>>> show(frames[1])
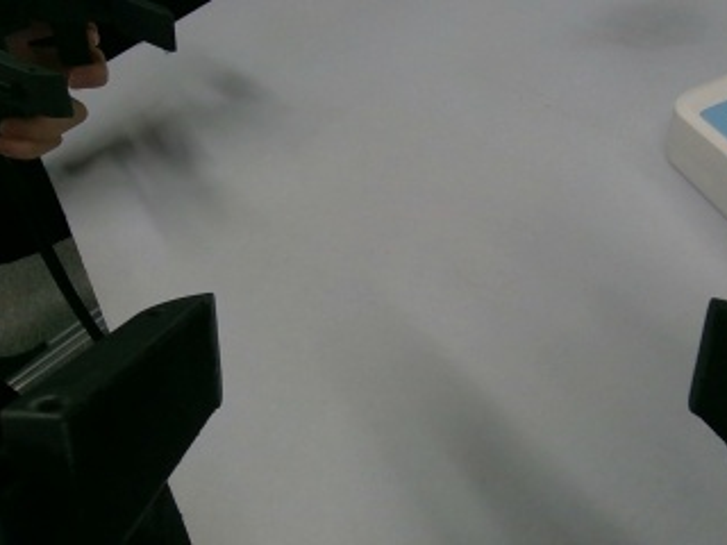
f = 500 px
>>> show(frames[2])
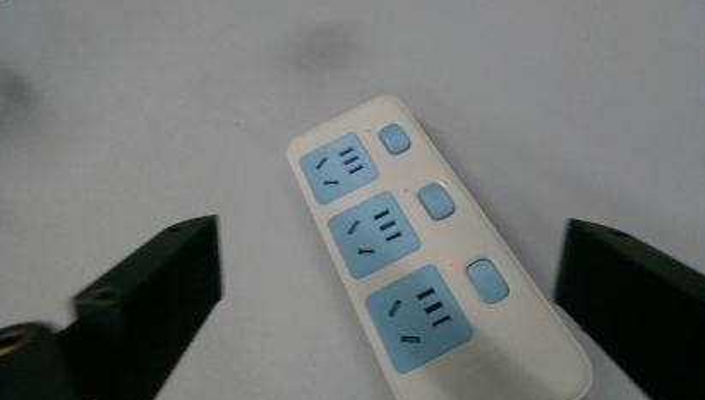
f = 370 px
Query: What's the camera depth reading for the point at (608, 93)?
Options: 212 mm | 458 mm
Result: 212 mm
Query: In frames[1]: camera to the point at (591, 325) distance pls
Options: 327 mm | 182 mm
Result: 182 mm
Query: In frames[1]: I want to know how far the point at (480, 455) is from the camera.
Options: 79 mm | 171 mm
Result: 171 mm
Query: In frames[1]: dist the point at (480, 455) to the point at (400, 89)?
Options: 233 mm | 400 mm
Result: 233 mm
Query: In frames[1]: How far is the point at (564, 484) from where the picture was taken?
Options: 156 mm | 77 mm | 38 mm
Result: 156 mm
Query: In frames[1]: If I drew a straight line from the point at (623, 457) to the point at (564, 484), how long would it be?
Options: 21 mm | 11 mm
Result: 21 mm
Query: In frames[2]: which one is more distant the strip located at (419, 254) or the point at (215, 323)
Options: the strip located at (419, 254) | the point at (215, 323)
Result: the point at (215, 323)
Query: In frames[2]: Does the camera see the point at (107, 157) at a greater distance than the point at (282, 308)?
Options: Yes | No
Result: Yes
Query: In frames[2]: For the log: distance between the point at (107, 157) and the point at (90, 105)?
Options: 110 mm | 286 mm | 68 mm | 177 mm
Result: 68 mm
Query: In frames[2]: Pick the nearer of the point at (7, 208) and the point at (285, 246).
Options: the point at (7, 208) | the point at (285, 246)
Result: the point at (285, 246)
